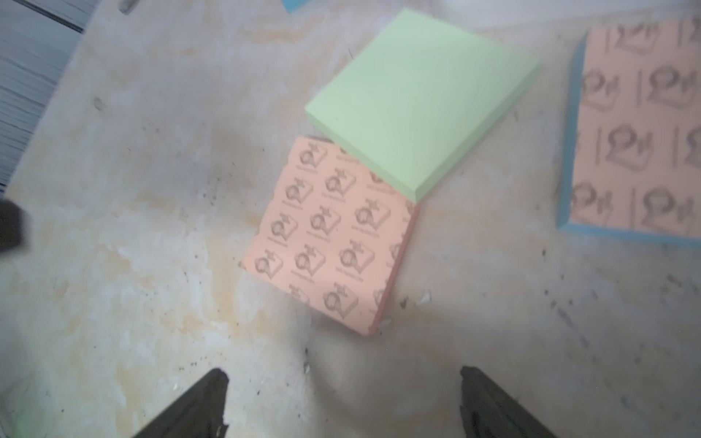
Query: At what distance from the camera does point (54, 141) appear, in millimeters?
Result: Approx. 278 millimeters
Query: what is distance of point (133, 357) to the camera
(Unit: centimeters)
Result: Approx. 16.4 centimeters
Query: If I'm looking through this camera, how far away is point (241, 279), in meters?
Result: Approx. 0.146 meters
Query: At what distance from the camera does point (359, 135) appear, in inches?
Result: Approx. 4.5 inches
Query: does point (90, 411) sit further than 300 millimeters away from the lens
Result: No
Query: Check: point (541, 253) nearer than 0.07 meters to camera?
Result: No
